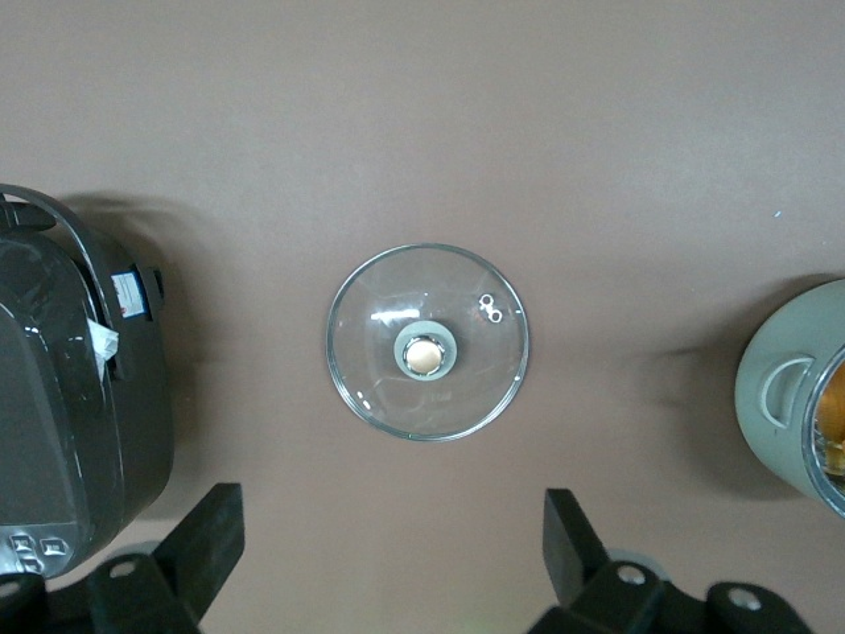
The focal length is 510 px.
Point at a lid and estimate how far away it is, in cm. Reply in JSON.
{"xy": [427, 340], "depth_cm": 55.2}
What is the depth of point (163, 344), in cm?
62.5
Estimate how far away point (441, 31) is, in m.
0.551
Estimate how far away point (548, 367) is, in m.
0.610
